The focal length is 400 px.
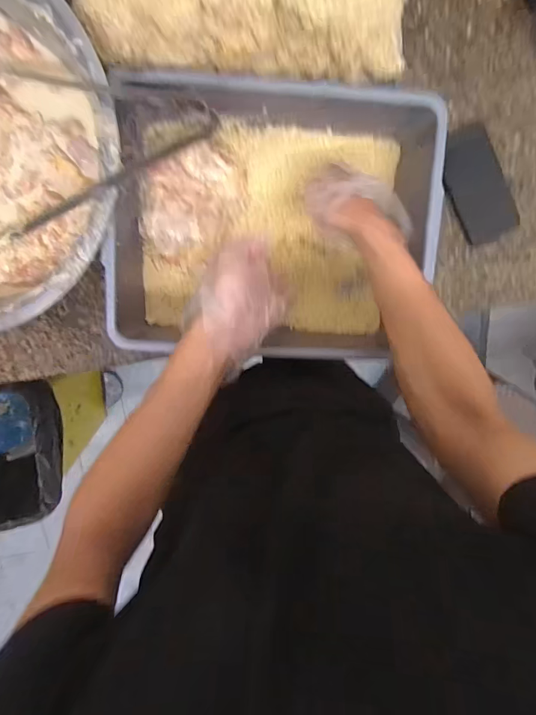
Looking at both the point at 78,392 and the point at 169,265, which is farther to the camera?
the point at 78,392

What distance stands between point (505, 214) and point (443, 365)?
1.102 feet

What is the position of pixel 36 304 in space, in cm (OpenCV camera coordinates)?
(-26.3, -6.0, 45.5)

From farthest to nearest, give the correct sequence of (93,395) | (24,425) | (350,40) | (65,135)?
(93,395) → (24,425) → (65,135) → (350,40)

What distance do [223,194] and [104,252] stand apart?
0.169m

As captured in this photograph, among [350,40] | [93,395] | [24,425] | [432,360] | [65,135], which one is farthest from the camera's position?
[93,395]

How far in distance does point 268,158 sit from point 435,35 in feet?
0.960

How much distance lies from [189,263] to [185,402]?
0.759 ft

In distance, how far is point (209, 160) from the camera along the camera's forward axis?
499 millimetres

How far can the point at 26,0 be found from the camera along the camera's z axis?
0.411m

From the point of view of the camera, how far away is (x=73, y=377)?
3.641ft

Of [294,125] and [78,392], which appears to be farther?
[78,392]

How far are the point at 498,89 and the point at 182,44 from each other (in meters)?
0.433

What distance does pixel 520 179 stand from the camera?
1.913 feet

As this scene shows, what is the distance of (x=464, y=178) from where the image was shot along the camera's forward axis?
57.7 cm

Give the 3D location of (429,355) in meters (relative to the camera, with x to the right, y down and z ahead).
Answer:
(0.162, -0.002, 0.403)

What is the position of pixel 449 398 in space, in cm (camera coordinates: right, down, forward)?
(17.7, 4.0, 39.2)

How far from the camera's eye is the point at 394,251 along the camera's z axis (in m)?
0.409

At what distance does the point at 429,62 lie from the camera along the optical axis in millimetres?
551

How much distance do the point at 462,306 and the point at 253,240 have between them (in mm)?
372

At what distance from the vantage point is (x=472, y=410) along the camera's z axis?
376 millimetres

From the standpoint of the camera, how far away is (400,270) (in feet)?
1.341

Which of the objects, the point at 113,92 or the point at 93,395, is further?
the point at 93,395
